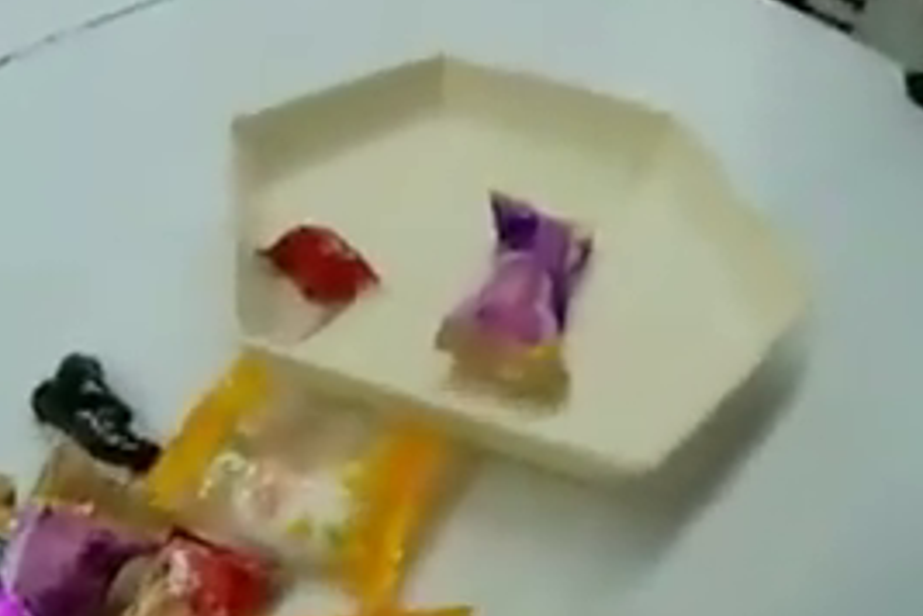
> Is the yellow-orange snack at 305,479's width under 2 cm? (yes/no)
No
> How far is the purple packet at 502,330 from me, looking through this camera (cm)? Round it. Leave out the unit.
22
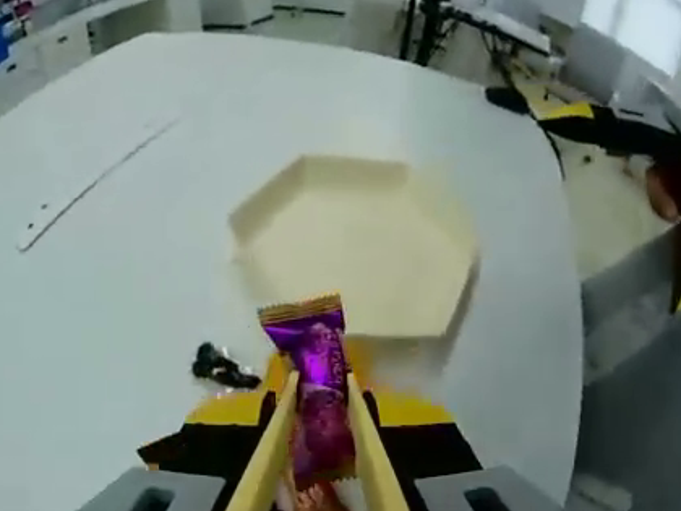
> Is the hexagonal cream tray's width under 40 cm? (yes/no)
Yes
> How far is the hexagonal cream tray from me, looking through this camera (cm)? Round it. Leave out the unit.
32
